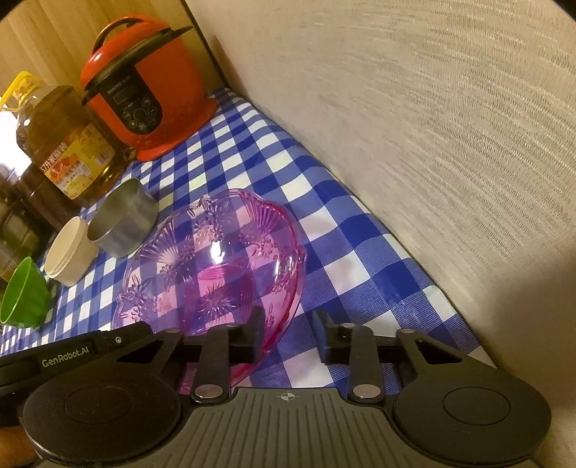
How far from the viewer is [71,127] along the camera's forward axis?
363mm

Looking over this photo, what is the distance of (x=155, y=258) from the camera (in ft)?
0.969

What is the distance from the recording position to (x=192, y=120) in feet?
1.462

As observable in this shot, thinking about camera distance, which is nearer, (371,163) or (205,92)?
(371,163)

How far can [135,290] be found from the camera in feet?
0.899

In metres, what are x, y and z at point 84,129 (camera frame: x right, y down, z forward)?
(-0.412, -0.244, 0.390)

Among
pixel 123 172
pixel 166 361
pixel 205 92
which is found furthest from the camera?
pixel 123 172

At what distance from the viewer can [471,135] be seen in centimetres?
8.2

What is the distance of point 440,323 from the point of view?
0.156 m

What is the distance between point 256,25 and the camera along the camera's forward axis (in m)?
0.202

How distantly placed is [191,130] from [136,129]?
0.107 metres

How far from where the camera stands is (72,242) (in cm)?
32.2

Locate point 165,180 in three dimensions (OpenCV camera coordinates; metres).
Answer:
(-0.199, -0.111, 0.398)

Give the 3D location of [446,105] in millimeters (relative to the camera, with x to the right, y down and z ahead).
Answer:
(66, -59, 86)

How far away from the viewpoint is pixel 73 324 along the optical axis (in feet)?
0.966

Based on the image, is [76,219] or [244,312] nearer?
[244,312]

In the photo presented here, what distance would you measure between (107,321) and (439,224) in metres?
0.352

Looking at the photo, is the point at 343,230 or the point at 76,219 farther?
the point at 76,219

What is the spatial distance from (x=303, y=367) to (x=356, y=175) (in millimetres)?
163

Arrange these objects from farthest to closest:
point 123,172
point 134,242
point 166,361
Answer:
point 123,172, point 134,242, point 166,361

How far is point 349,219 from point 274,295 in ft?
0.301

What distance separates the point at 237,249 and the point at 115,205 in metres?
0.257

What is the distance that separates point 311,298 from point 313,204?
0.096 m
